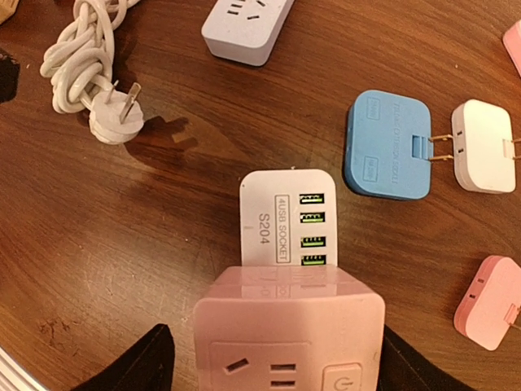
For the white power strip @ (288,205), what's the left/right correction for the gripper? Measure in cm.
right 1.0
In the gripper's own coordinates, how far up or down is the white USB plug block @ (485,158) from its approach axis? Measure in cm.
up 5.0
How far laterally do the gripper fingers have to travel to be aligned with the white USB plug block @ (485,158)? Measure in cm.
right 15.0
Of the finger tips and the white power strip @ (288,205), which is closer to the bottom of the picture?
the finger tips
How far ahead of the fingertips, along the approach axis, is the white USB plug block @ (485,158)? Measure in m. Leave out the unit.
0.082
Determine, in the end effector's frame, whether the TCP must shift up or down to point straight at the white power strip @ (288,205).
up
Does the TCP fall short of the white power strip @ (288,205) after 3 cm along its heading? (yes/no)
yes
